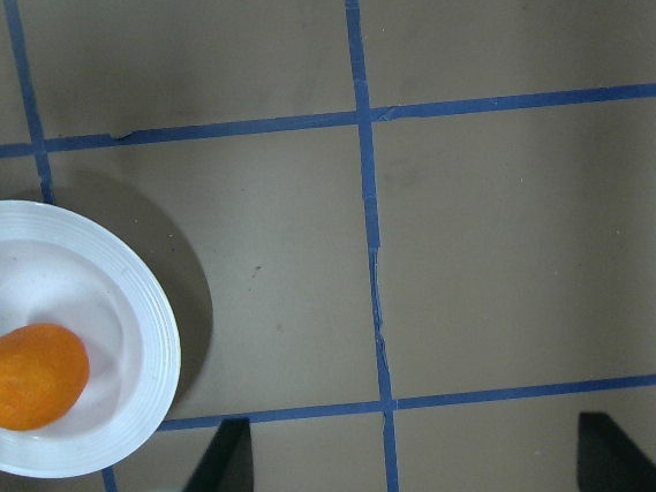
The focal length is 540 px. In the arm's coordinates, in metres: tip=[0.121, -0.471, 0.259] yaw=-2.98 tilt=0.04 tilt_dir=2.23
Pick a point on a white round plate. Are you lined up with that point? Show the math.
White round plate: at (70, 274)
Going straight down, the gripper lands at: (379, 255)
Offset right in the image: about -0.240 m
Offset up in the image: about -0.007 m
Image right, in the arm's axes = (cos(yaw), sin(yaw)) = (cos(-2.98), sin(-2.98)) = (-0.987, -0.161)
Image up, in the arm's axes = (-sin(yaw), cos(yaw)) = (0.161, -0.987)
Move = offset right * image right + offset up * image up = -0.240 * (-0.987, -0.161) + (-0.007) * (0.161, -0.987) = (0.236, 0.046) m
New position = tip + move = (0.121, -0.471) + (0.236, 0.046) = (0.357, -0.425) m
Length of the move = sqrt(0.236^2 + 0.046^2) = 0.240 m
Lined up (within 0.02 m)? 0.240 >= 0.02, so no
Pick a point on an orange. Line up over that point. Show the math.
Orange: at (44, 365)
Going straight down, the gripper lands at: (379, 255)
Offset right in the image: about -0.239 m
Offset up in the image: about -0.062 m
Image right, in the arm's axes = (cos(yaw), sin(yaw)) = (cos(-2.98), sin(-2.98)) = (-0.987, -0.161)
Image up, in the arm's axes = (-sin(yaw), cos(yaw)) = (0.161, -0.987)
Move = offset right * image right + offset up * image up = -0.239 * (-0.987, -0.161) + (-0.062) * (0.161, -0.987) = (0.226, 0.100) m
New position = tip + move = (0.121, -0.471) + (0.226, 0.100) = (0.347, -0.371) m
Length of the move = sqrt(0.226^2 + 0.100^2) = 0.247 m
Lined up before moving (within 0.02 m)? 0.247 >= 0.02, so no
